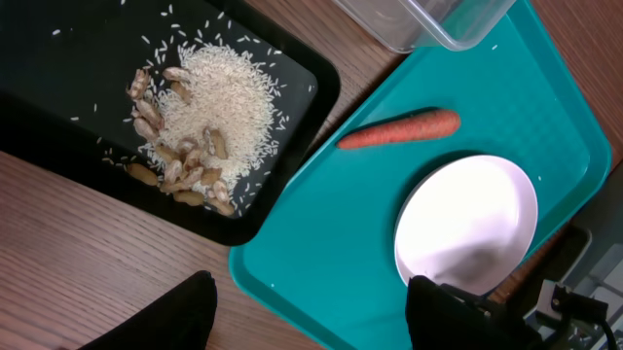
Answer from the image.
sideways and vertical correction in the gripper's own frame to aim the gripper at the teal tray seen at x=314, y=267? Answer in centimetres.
Right 0.3 cm, down 17.7 cm.

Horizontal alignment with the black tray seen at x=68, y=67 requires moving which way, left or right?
Left.

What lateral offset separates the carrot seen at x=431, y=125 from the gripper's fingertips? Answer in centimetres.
Right 11.7 cm.

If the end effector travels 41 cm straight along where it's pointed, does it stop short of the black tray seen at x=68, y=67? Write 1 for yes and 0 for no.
0

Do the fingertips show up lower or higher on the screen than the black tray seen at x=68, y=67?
Lower.

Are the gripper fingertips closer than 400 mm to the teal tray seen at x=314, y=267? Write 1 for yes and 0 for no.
1

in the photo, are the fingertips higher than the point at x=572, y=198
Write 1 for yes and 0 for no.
0.

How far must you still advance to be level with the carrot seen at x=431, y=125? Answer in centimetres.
About 22.8 cm.

